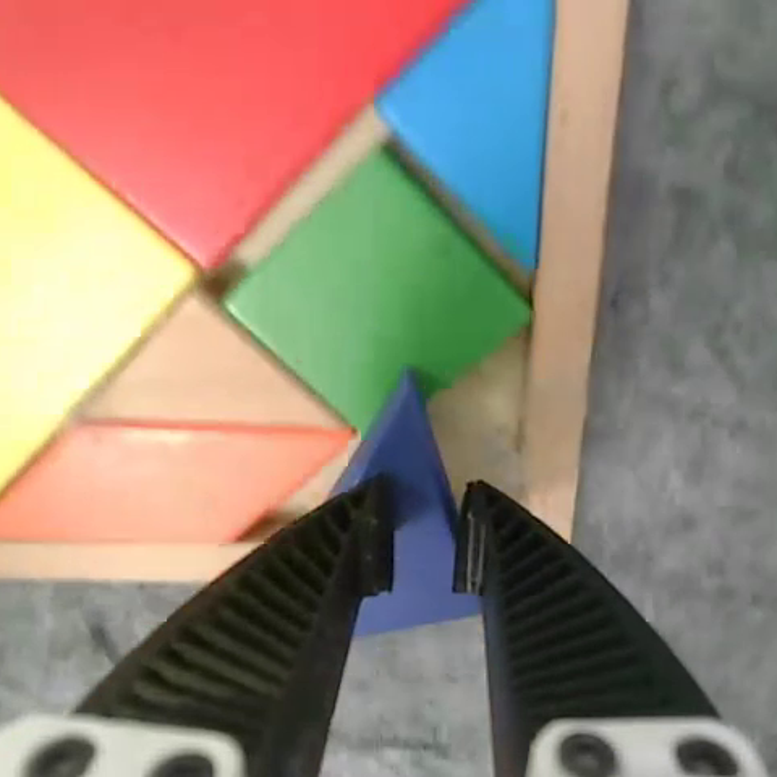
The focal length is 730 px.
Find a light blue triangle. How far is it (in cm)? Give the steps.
Position in the image: (483, 130)
Edges: (390, 132), (545, 143)
Size in pixels = √((545 - 390)² + (143 - 132)²) = 155 px
Real size ≈ 2.3 cm
Distance = focal length · real size / size in pixels = 730 · 2.3 / 155 = 10.8 cm
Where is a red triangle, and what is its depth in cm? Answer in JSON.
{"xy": [183, 96], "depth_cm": 10.9}
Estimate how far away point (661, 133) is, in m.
0.11
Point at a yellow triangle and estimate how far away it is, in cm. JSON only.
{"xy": [23, 275], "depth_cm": 12.2}
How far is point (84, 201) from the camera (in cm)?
11.6
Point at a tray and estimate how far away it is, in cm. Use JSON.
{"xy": [575, 245], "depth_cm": 11.7}
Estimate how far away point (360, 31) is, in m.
0.10
